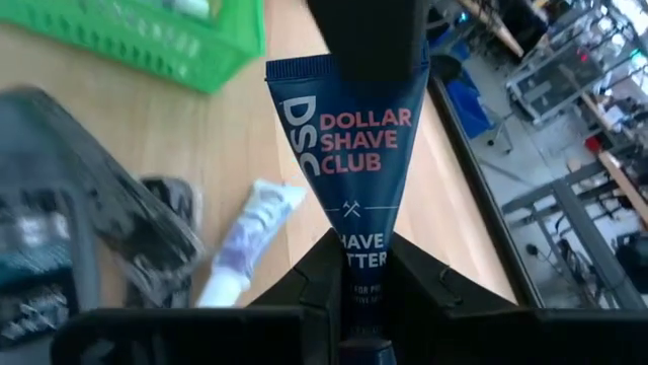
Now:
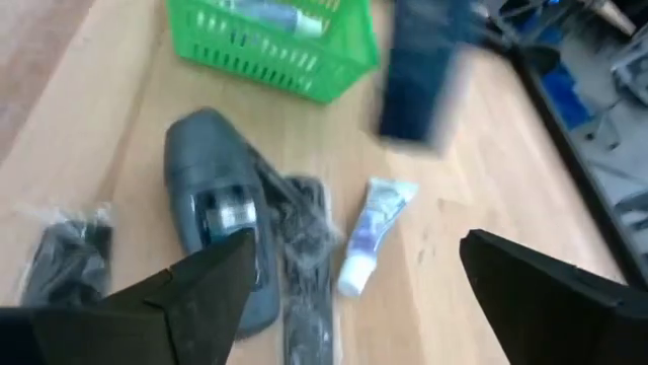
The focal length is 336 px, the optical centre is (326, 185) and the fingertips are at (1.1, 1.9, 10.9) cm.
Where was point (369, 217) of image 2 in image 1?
[242, 226]
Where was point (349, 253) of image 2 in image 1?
[214, 270]
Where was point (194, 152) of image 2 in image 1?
out of view
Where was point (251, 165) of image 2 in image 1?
[78, 164]
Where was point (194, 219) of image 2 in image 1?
out of view
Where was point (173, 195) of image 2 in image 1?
out of view
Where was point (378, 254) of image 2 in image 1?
[254, 269]
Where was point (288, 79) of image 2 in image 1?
[157, 61]
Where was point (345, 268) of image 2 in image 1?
[208, 288]
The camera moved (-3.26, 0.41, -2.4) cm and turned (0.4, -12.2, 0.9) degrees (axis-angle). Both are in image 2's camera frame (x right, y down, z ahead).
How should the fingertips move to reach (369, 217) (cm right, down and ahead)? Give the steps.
In image 1: (242, 226)
Lens distortion: small
Corrected for the turn = (242, 226) rotated by (-0.4, 12.2, -0.9) degrees = (316, 228)
Shift in x = 316 − 369 = -53 px
Pixels from centre = 316 − 326 = -10 px
Depth = (focal length × move right − pixels from centre × move ahead) / shift = (336 × (-3.26) − (-10) × (-2.4)) / (-53) = (-1095.36 − 24) / (-53) = -1119.36 / (-53) = 21.1 cm
Right of the camera = (x − centre x) × depth / focal length = (369 − 326) × 21.1 / 336 = 2.7 cm
Down from the camera = (y − centre y) × depth / focal length = (217 − 185) × 21.1 / 336 = 2.0 cm
From the fingertips = (right, down, depth) − fingertips = (2.7, 2.0, 21.1) − (1.1, 1.9, 10.9) = (1.6, 0.1, 10.2) cm
Is that point where the fingertips would close? no
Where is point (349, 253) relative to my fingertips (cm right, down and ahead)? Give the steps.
In image 1: (214, 270)
Lens distortion: small
Corrected for the turn = (214, 270) rotated by (-0.4, 12.2, -0.9) degrees = (290, 270)
Shift in x = 290 − 349 = -59 px
Pixels from centre = 290 − 326 = -36 px
Depth = (focal length × move right − pixels from centre × move ahead) / shift = (336 × (-3.26) − (-36) × (-2.4)) / (-59) = (-1095.36 − 86.4) / (-59) = -1181.76 / (-59) = 20.0 cm
Right of the camera = (x − centre x) × depth / focal length = (349 − 326) × 20.0 / 336 = 1.4 cm
Down from the camera = (y − centre y) × depth / focal length = (253 − 185) × 20.0 / 336 = 4.0 cm
From the fingertips = (right, down, depth) − fingertips = (1.4, 4.0, 20.0) − (1.1, 1.9, 10.9) = (0.3, 2.1, 9.1) cm
Is that point where the fingertips would close? no
